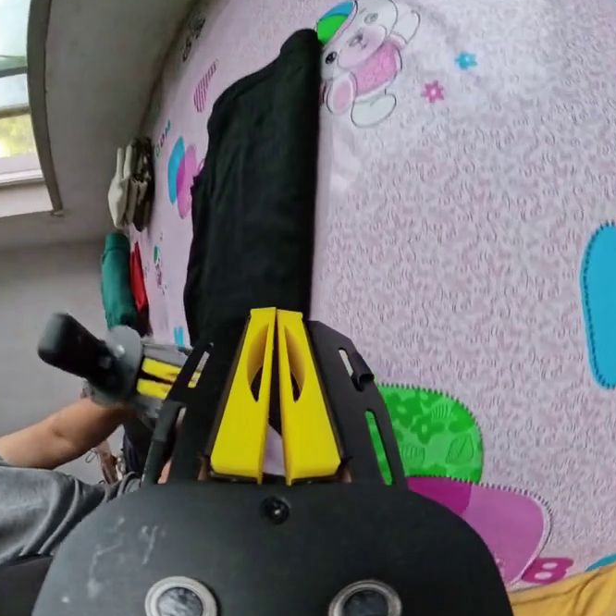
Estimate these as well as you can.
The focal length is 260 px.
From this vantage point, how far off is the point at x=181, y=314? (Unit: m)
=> 0.575 m
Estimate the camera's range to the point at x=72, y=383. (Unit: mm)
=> 1542 mm
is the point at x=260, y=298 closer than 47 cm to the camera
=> Yes
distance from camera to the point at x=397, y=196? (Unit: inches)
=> 7.0 in
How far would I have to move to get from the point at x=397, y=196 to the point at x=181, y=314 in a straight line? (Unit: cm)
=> 55.1 cm
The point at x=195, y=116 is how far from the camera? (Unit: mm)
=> 418 mm
